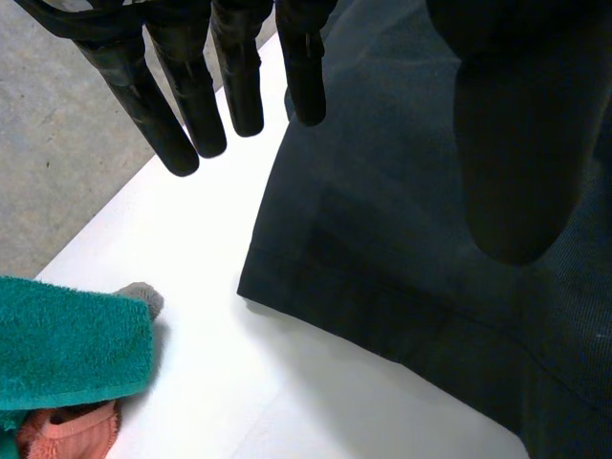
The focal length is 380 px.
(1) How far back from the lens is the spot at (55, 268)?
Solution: about 54.7 cm
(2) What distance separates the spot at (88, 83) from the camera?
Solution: about 56.4 cm
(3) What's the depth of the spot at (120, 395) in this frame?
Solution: about 23.3 cm
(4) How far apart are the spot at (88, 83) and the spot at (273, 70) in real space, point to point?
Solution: about 28.1 cm
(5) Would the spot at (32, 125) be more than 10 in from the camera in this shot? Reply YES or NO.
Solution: YES
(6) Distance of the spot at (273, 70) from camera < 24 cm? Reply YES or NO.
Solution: NO
